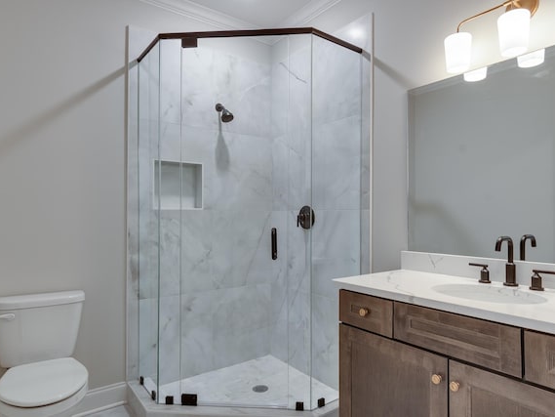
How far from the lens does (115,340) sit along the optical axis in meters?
2.37

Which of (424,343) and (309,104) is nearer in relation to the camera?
(424,343)

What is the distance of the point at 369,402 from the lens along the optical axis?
4.88 ft

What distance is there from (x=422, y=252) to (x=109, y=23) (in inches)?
92.0

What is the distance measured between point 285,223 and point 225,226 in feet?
1.30

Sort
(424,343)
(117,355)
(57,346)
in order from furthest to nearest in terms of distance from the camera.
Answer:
(117,355) → (57,346) → (424,343)

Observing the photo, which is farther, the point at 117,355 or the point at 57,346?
the point at 117,355

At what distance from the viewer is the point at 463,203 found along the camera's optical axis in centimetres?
176

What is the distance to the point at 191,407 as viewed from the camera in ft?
6.65

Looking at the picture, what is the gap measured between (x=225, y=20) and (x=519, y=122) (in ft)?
7.04

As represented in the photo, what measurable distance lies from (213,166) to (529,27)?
177 centimetres

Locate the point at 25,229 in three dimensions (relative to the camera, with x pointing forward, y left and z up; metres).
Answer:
(2.07, 1.40, -0.11)

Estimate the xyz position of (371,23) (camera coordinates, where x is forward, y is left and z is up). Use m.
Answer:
(2.18, -0.57, 1.11)

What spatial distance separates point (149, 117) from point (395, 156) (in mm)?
1536

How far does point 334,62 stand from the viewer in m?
2.27

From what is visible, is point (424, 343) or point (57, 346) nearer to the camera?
point (424, 343)

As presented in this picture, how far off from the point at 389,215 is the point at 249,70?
1.28 m

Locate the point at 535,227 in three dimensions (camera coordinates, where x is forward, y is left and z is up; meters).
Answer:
(1.49, -1.08, -0.08)

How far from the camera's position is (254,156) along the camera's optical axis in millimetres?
2429

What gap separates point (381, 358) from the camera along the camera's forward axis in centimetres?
143

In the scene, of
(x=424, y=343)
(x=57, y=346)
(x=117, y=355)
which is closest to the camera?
(x=424, y=343)

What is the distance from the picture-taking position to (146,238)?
2361 millimetres

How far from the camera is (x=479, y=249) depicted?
1.67m
